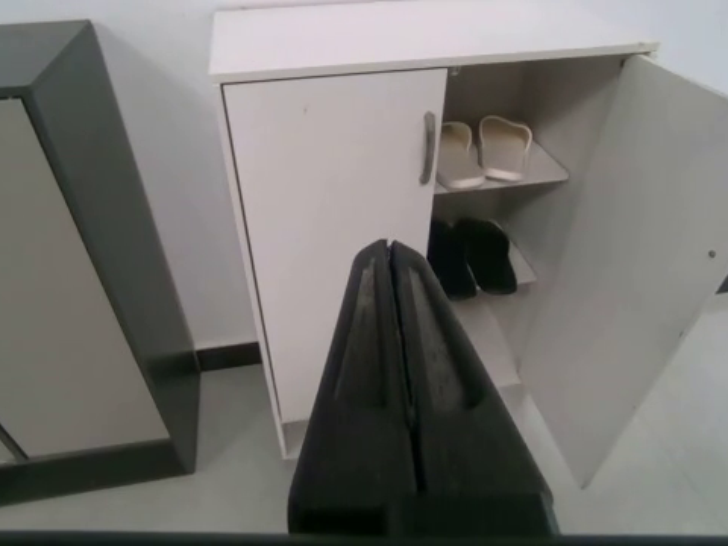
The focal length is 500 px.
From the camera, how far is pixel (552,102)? 86.4 centimeters
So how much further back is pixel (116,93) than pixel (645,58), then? 13.4 centimeters
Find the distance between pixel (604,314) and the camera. 80.8 centimeters
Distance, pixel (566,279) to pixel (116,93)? 83.5 centimeters
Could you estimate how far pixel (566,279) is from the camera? 89.0 centimeters
